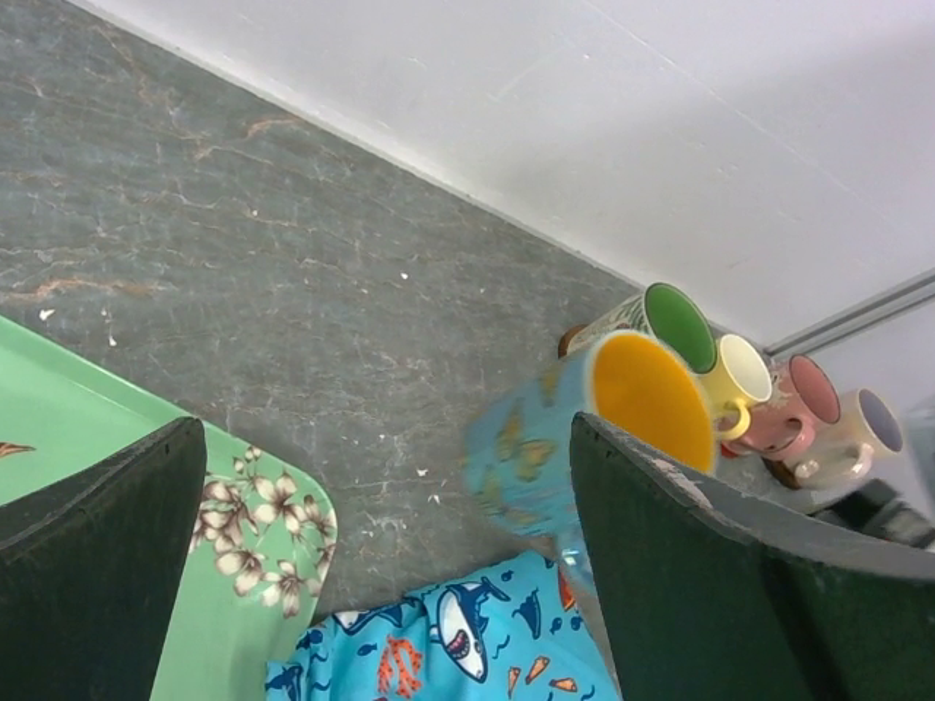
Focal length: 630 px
Am I, at my fingertips, closer than 0.1 m to the blue fish-print cloth at pixel x=484, y=636?
=> no
Left or right: which way must the jaws travel to line up with the orange-lined cup at pixel x=626, y=380?
=> right
Distance the end effector must still advance to draw level with the orange-lined cup at pixel x=626, y=380?
=> approximately 0.125 m
